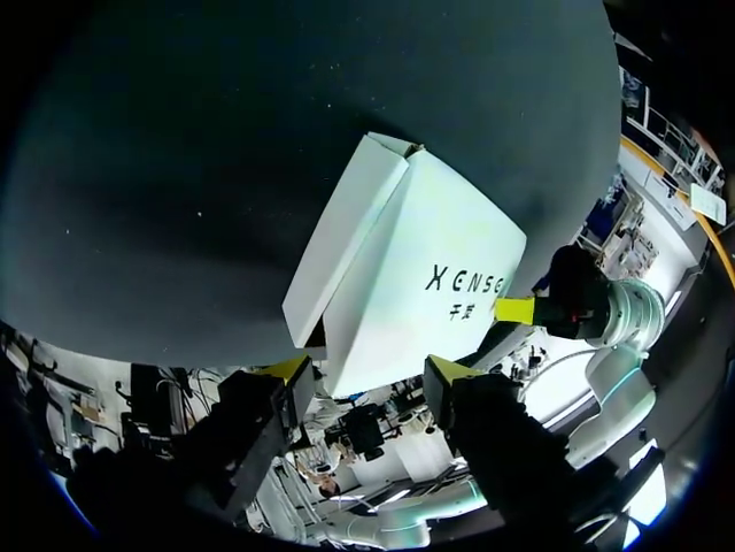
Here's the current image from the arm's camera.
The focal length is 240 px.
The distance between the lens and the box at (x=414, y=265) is 0.118 meters.
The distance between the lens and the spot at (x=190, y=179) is 0.090 meters.
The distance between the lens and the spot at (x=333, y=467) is 1.879 meters.
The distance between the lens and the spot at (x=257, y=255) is 0.143 meters.
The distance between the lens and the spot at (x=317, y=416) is 2.065 meters.
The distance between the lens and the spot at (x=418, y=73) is 0.100 meters.
